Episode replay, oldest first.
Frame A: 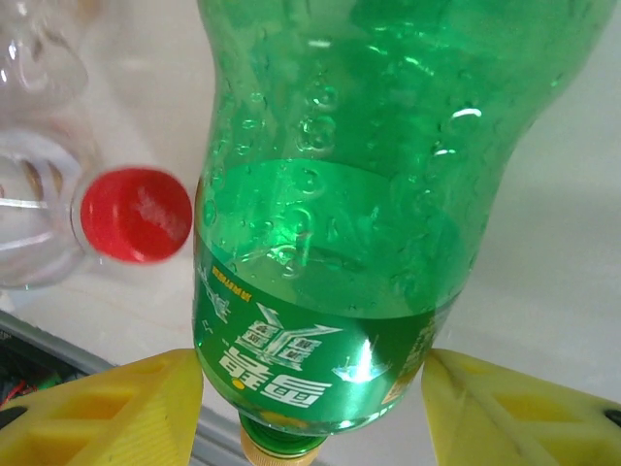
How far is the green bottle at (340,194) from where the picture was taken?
0.071m
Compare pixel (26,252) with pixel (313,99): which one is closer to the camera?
pixel (313,99)
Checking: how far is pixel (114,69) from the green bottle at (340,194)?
0.117m
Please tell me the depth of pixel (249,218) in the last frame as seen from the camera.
0.074m
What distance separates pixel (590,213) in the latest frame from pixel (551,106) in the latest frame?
0.027m
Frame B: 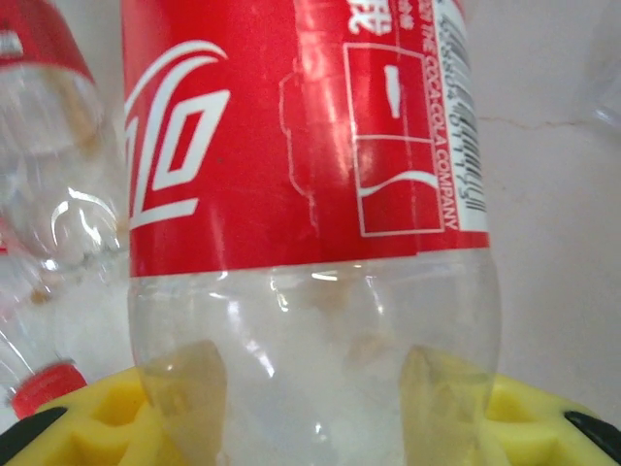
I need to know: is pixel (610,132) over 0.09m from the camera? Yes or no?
yes
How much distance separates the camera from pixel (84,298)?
0.232m
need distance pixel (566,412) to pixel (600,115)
0.201m
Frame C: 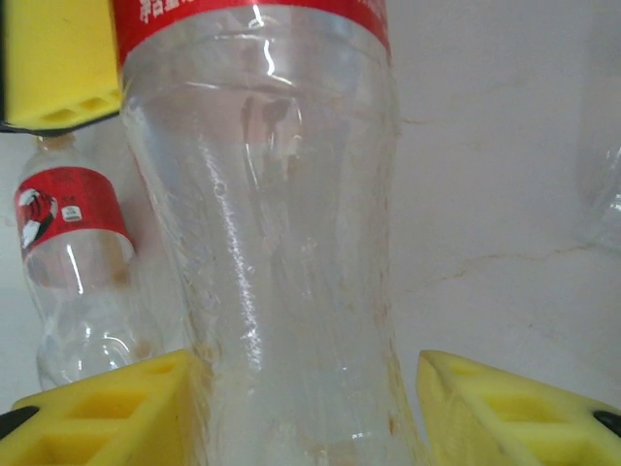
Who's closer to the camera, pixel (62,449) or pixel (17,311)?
pixel (62,449)
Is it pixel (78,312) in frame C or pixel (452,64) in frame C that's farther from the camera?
pixel (452,64) in frame C
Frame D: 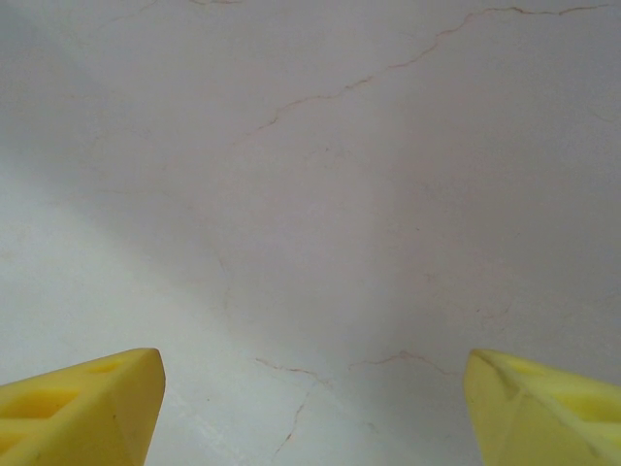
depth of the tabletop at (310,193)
0.231m
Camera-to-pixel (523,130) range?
0.207m
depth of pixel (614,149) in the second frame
0.197m
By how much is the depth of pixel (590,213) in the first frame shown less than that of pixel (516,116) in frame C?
0.149m
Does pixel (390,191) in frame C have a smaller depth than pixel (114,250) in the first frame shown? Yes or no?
no
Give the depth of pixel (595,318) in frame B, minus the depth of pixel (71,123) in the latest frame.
-0.113m
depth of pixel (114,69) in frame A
0.140m
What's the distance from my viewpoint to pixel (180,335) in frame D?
0.232m
